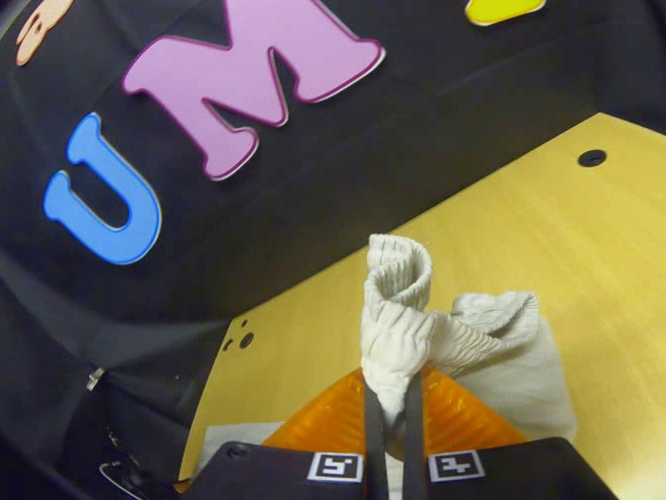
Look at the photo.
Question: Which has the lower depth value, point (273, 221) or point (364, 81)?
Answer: Point (364, 81)

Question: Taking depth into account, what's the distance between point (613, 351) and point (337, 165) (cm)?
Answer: About 50.0 cm

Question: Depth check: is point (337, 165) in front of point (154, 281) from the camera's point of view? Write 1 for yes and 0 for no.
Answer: 1

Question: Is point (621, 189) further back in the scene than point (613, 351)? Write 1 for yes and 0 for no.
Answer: 1

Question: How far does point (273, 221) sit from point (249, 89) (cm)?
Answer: About 27.6 cm

